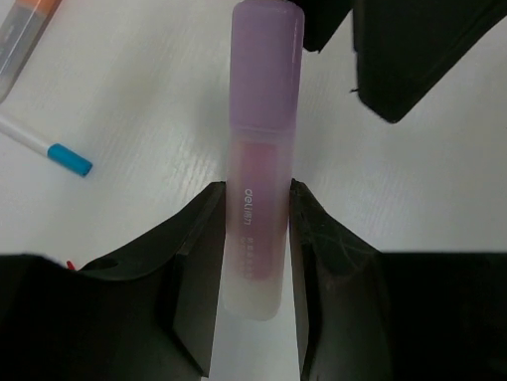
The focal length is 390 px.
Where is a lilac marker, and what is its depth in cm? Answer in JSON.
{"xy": [266, 37], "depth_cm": 12.0}
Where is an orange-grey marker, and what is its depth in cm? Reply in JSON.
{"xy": [4, 60], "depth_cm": 29.1}
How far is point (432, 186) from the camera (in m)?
0.339
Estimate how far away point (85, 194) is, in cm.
29.1
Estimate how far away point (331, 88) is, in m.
0.341
